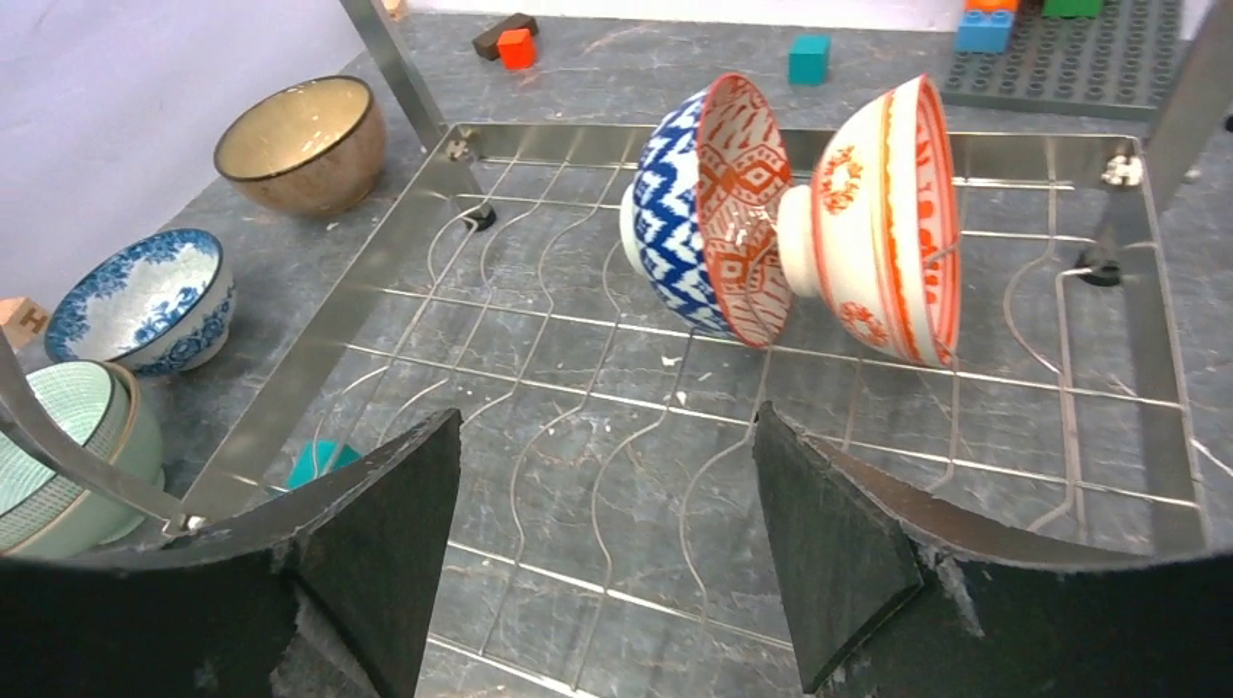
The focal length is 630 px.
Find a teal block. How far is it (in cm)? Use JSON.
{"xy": [810, 50], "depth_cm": 45.6}
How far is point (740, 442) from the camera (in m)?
0.312
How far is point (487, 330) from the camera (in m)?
0.395
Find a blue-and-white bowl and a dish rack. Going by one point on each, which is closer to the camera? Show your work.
Blue-and-white bowl: at (143, 313), depth ≈ 44.9 cm
Dish rack: at (490, 316), depth ≈ 40.2 cm
Comparison: 40.2 < 44.9
Closer to the camera: dish rack
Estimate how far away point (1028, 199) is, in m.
0.363
